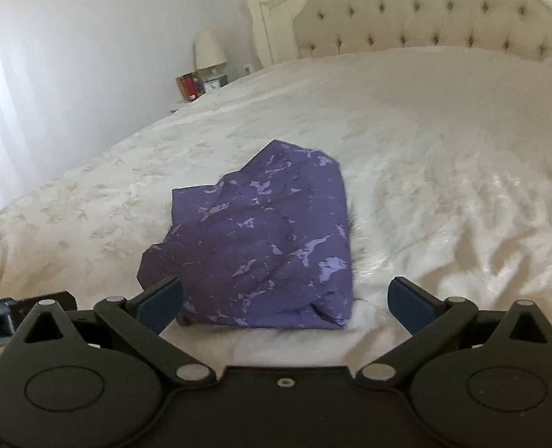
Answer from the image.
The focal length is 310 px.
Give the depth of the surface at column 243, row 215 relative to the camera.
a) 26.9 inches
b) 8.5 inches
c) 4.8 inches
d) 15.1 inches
d)
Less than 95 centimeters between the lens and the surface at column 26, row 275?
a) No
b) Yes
b)
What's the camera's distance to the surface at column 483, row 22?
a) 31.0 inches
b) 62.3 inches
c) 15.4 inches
a)
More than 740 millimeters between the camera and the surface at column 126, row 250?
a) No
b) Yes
a)
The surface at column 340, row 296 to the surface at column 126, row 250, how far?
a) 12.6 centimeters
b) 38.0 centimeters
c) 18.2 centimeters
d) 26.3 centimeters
b)
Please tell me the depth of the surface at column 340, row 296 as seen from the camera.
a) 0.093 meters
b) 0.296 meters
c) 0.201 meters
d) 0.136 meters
b)
